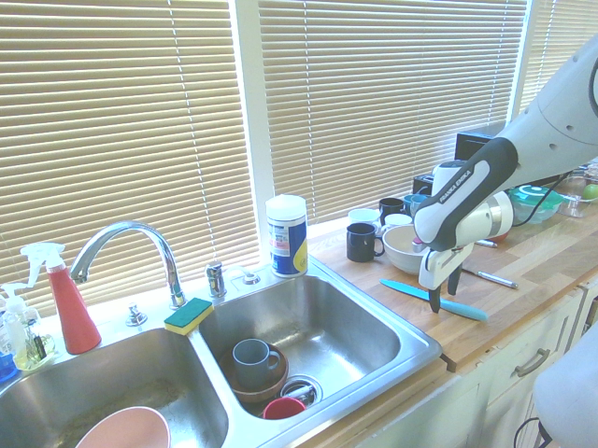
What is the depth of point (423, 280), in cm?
78.1
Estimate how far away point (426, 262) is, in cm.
75.6
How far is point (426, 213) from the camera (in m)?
0.651
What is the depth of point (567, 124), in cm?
43.8
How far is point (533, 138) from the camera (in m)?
0.478
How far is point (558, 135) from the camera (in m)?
0.455
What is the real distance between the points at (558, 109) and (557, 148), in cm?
5.1
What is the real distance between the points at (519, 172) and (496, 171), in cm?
2.8
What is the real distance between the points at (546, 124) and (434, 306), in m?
0.499
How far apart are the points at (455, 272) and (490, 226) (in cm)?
26.0
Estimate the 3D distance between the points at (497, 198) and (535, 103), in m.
0.215
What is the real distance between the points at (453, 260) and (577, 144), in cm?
41.1
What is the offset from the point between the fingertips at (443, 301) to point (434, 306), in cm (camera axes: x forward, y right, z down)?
-4.1, -3.5, 0.2
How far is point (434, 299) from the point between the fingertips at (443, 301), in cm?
7.0
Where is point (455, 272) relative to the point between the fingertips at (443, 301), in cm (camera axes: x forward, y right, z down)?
-0.9, 2.6, -7.3
